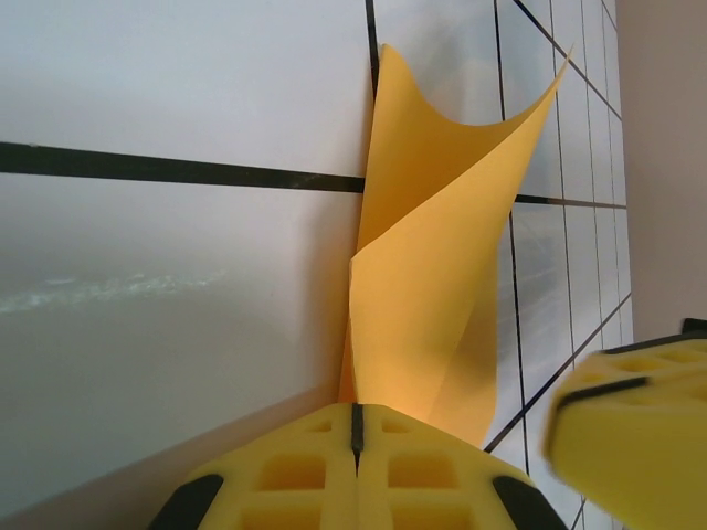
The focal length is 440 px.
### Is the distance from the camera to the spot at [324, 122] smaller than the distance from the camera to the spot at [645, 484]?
Nope

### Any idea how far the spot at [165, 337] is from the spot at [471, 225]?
Best guess: 0.088 metres.

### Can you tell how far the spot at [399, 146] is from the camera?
0.126 metres, roughly.

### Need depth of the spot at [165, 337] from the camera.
0.072 metres from the camera.

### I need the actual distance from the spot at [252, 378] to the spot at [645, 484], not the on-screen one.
The distance is about 0.075 metres.

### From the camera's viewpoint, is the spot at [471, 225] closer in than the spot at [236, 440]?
Nope

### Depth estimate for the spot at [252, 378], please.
About 0.085 metres.

